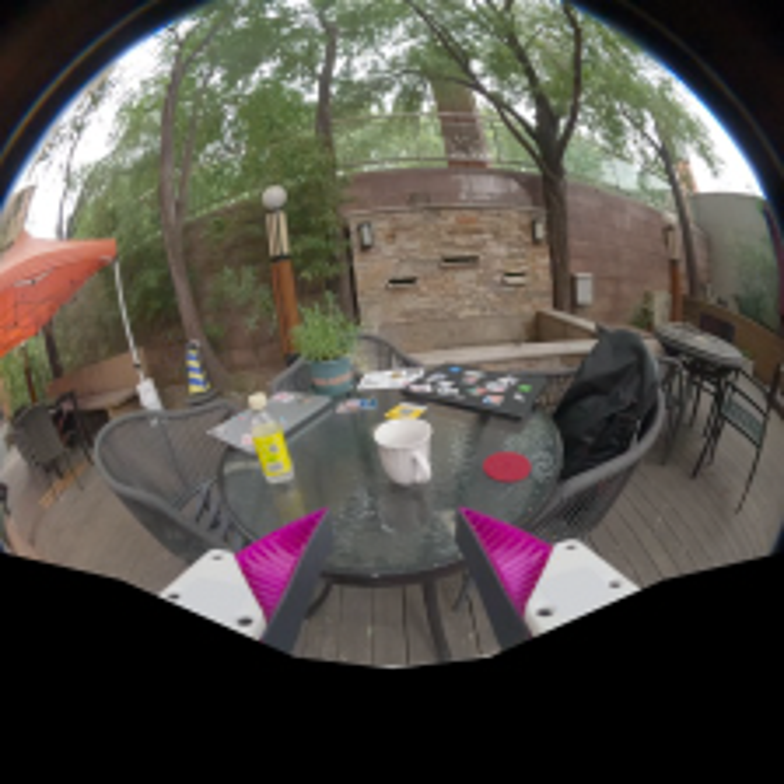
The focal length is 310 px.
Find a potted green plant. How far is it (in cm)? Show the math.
Position in the image: (323, 337)
Edge pixels: (312, 311), (349, 386)
Apparent size = √((349 − 312)² + (386 − 311)²) = 84 px
Actual size ≈ 26.2 cm
Depth = focal length × actual size / apparent size = 310 × 26.2 / 84 = 96.7 cm
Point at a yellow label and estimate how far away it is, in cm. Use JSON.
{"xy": [274, 453], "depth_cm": 52.0}
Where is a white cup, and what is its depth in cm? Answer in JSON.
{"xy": [411, 460], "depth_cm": 47.8}
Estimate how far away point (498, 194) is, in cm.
318.7
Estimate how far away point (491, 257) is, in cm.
351.0
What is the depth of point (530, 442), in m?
0.58
